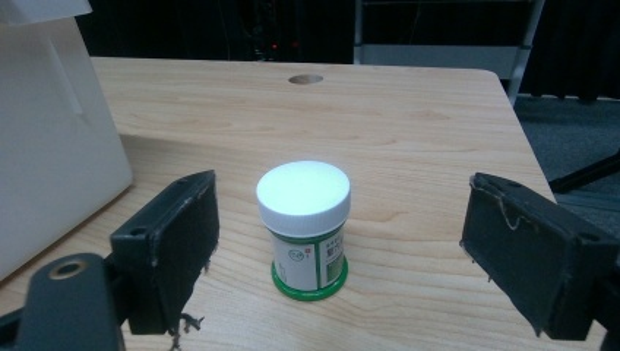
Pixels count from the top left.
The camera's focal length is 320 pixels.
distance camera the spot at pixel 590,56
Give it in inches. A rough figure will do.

~64 inches.

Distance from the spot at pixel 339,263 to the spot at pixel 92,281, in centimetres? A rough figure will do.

~12 centimetres.

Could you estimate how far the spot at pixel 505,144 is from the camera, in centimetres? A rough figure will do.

~27 centimetres.

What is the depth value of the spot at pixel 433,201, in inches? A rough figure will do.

~8 inches.

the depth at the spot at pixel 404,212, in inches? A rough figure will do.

~8 inches.

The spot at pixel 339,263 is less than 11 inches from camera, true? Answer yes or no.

Yes.

